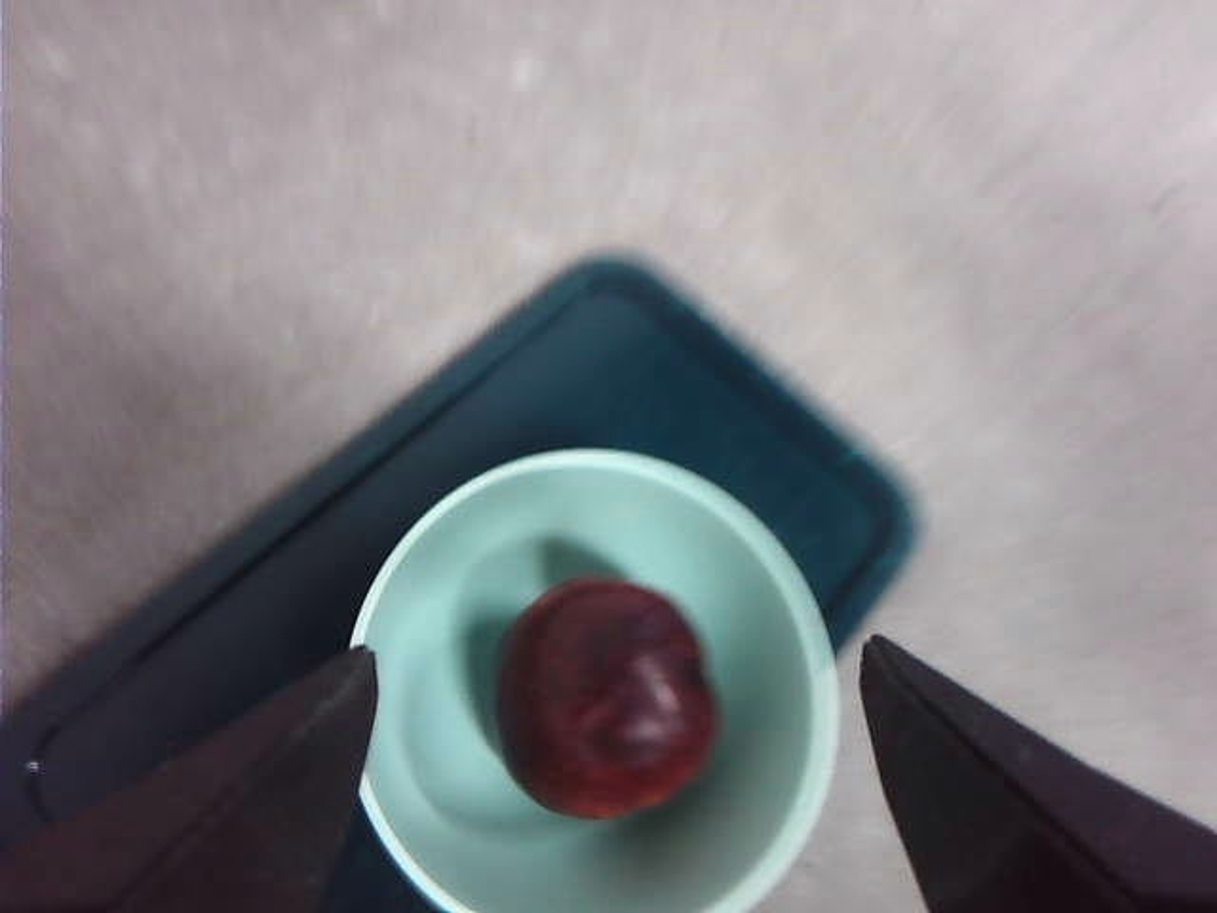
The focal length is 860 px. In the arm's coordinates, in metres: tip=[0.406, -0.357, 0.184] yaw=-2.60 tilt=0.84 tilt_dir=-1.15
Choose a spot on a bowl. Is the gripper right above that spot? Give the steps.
Bowl: pixel (426, 573)
Going straight down, the gripper lands at: (572, 764)
Offset right in the image ≈ -0.041 m
Offset up in the image ≈ 0.049 m
Image right, in the arm's axes = (cos(yaw), sin(yaw)) = (cos(-2.60), sin(-2.60)) = (-0.857, -0.516)
Image up, in the arm's axes = (-sin(yaw), cos(yaw)) = (0.516, -0.857)
Move = offset right · image right + offset up · image up = -0.041 · (-0.857, -0.516) + 0.049 · (0.516, -0.857) = (0.060, -0.021) m
Goal = tip + move = (0.406, -0.357) + (0.060, -0.021) = (0.466, -0.378) m
Distance to move = √(0.060² + (-0.021)²) = 0.064 m
Lined up (within 0.02 m)? 0.064 ≥ 0.02, so no
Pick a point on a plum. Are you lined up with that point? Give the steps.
Plum: pixel (603, 697)
Going straight down, the gripper lands at: (572, 764)
Offset right in the image ≈ 0.007 m
Offset up in the image ≈ 0.014 m
Image right, in the arm's axes = (cos(yaw), sin(yaw)) = (cos(-2.60), sin(-2.60)) = (-0.857, -0.516)
Image up, in the arm's axes = (-sin(yaw), cos(yaw)) = (0.516, -0.857)
Move = offset right · image right + offset up · image up = 0.007 · (-0.857, -0.516) + 0.014 · (0.516, -0.857) = (0.001, -0.016) m
Goal = tip + move = (0.406, -0.357) + (0.001, -0.016) = (0.407, -0.373) m
Distance to move = √(0.001² + (-0.016)²) = 0.016 m
Lined up (within 0.02 m)? 0.016 < 0.02, so yes
